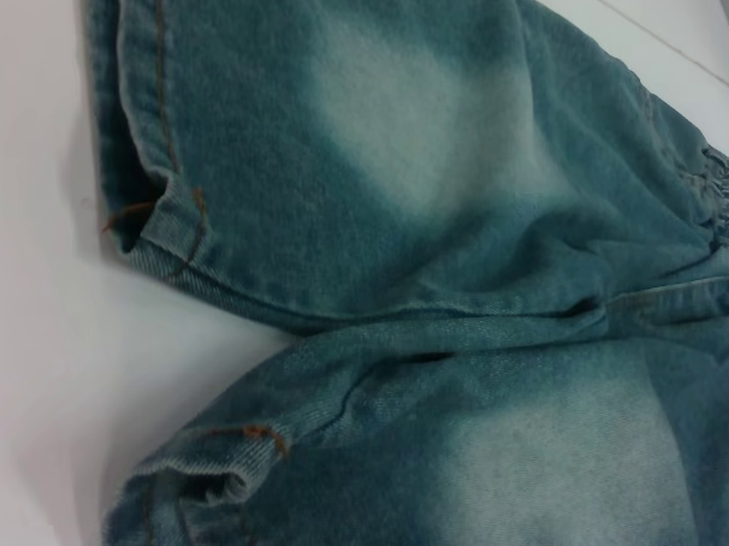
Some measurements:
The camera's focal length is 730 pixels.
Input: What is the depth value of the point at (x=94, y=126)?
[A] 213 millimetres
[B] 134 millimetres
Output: A
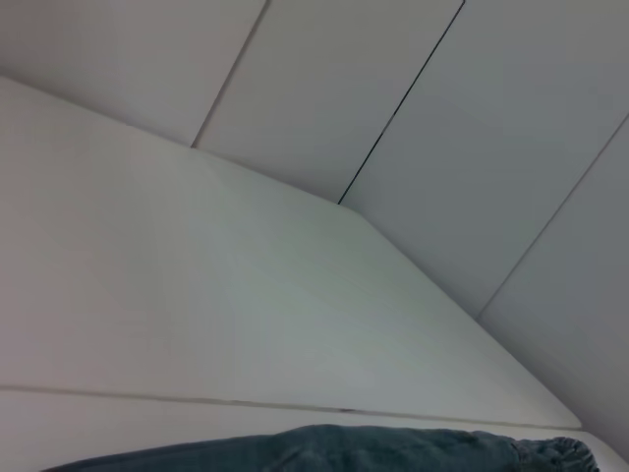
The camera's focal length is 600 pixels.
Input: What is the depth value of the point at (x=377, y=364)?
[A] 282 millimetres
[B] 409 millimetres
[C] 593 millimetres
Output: C
